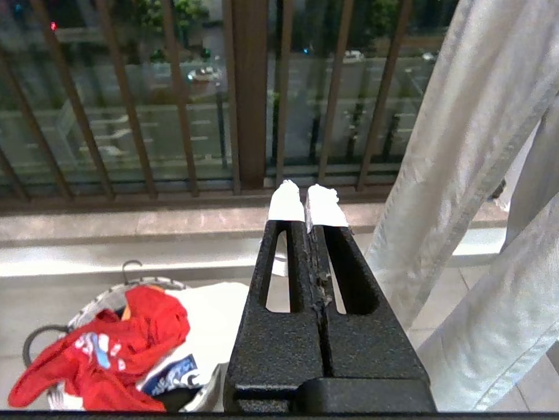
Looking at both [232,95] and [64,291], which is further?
[64,291]

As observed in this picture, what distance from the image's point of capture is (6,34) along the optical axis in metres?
0.794

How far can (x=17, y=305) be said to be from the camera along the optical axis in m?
1.204

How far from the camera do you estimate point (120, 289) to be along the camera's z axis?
3.027ft

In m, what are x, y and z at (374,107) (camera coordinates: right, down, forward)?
(0.249, -0.270, 1.007)

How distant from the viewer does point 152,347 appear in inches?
29.81

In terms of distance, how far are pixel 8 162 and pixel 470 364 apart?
1160 millimetres

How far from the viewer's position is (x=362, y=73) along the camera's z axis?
0.934 metres

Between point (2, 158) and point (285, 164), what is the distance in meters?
0.768

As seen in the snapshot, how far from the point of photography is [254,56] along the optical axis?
87.4 cm

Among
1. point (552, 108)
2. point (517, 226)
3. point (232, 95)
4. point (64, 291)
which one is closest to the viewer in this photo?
point (552, 108)

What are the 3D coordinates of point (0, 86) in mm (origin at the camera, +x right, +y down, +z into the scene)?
(-658, -292, 875)

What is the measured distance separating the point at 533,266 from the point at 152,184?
3.207 feet

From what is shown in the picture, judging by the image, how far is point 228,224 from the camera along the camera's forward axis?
113.8cm

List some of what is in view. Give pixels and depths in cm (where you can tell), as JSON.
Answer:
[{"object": "red t-shirt", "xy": [100, 350], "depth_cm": 75.1}, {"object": "laundry basket", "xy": [88, 303]}, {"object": "hanging grey garment", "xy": [479, 174], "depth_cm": 46.5}]

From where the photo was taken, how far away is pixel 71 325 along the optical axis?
870mm

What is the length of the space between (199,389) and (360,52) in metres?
0.817

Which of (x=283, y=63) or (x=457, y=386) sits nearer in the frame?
(x=457, y=386)
